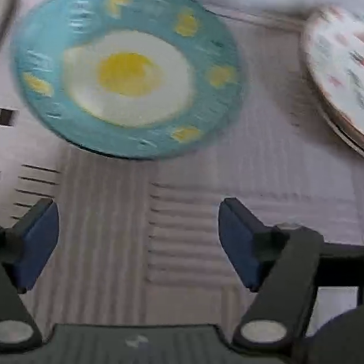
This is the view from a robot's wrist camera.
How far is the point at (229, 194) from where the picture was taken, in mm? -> 338 millimetres
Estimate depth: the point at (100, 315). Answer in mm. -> 269 millimetres
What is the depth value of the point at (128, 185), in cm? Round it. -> 32 centimetres
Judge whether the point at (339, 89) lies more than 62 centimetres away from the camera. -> No
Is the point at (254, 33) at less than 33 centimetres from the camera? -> No
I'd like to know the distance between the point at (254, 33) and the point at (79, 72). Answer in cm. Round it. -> 19 centimetres
